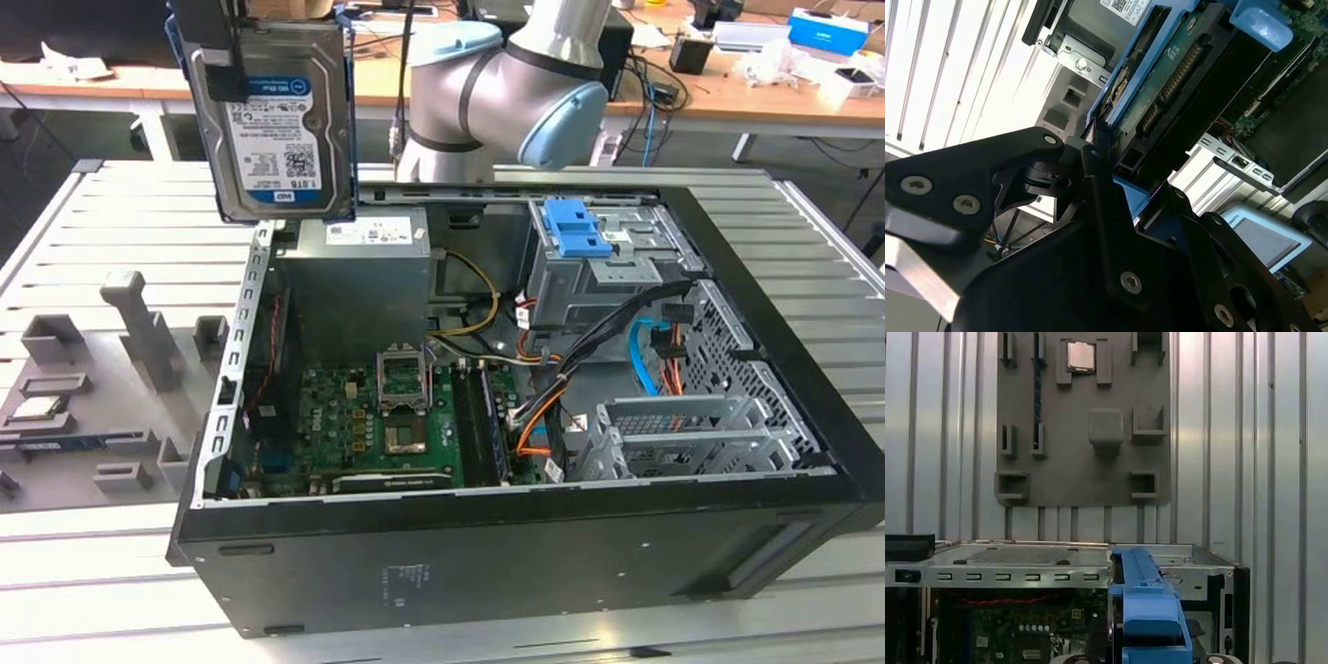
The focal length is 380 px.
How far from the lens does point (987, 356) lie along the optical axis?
46.5 centimetres

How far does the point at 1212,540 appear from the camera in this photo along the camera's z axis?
46.0cm

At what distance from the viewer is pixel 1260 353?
462 millimetres

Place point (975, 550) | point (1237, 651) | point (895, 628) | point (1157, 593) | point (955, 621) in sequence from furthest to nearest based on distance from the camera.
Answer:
point (895, 628) → point (955, 621) → point (975, 550) → point (1237, 651) → point (1157, 593)

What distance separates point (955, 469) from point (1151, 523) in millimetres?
245

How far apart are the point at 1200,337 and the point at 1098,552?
0.963 ft

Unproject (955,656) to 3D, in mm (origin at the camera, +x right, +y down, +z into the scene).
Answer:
(-161, 170, 411)

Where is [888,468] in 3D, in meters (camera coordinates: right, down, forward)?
(-0.265, -0.036, 0.466)

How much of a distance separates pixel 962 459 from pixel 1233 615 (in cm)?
35.1

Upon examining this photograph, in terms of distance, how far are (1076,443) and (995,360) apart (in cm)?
14.4

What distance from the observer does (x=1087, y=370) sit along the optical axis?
0.450 m

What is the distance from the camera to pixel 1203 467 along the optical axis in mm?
465

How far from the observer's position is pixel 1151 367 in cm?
45.4

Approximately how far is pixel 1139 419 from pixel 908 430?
280mm

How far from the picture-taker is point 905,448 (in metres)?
0.466

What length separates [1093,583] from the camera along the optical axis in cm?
29.0

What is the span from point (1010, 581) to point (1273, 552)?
12.79 inches

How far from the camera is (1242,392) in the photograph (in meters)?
0.462

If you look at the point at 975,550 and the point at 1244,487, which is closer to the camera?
the point at 975,550

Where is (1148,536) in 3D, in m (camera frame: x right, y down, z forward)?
(0.051, 0.047, 0.462)

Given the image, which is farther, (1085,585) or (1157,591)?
(1085,585)

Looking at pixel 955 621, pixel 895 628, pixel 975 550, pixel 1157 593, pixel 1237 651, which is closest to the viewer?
pixel 1157 593
